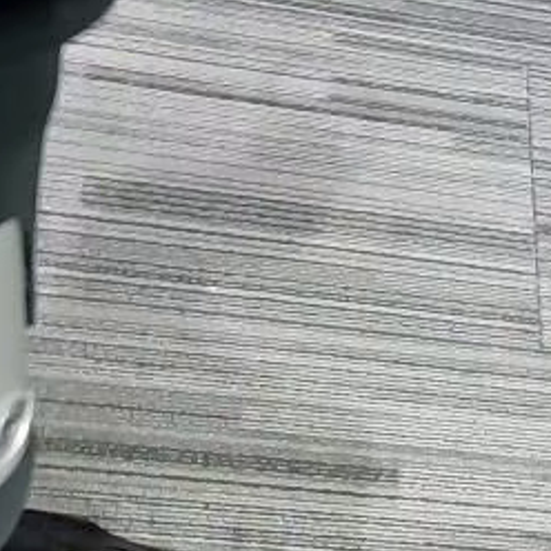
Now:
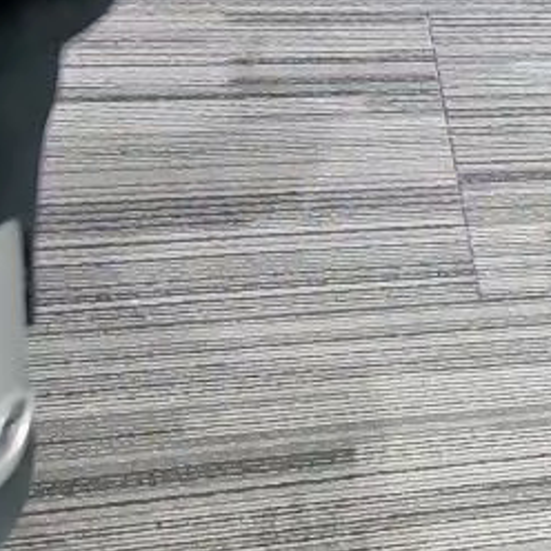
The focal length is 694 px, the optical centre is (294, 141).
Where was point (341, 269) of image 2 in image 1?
[409, 295]
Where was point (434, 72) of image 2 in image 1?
[526, 121]
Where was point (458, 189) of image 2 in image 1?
[534, 239]
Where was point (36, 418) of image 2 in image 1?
[108, 381]
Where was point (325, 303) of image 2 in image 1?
[390, 324]
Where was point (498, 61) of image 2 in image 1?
out of view
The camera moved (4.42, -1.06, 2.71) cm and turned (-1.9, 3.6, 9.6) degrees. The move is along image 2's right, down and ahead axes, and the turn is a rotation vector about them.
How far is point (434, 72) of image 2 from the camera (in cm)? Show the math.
Match in image 1: (526, 121)
Lens distortion: small
With the camera's turn undone = (526, 121) rotated by (1.9, -3.6, -9.6) degrees = (471, 64)
Shift in x = 471 - 434 = 37 px
Pixels from centre = 471 - 294 = 177 px
Depth = (focal length * move right - pixels from centre * move ahead) / shift = (694 * 4.42 - 177 * 2.71) / 37 = (3067.48 - 479.67) / 37 = 2587.81 / 37 = 69.9 cm
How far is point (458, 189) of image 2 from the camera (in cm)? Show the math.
Match in image 1: (534, 239)
Lens distortion: small
With the camera's turn undone = (534, 239) rotated by (1.9, -3.6, -9.6) degrees = (496, 177)
Shift in x = 496 - 458 = 38 px
Pixels from centre = 496 - 294 = 202 px
Depth = (focal length * move right - pixels from centre * move ahead) / shift = (694 * 4.42 - 202 * 2.71) / 38 = (3067.48 - 547.42) / 38 = 2520.06 / 38 = 66.3 cm
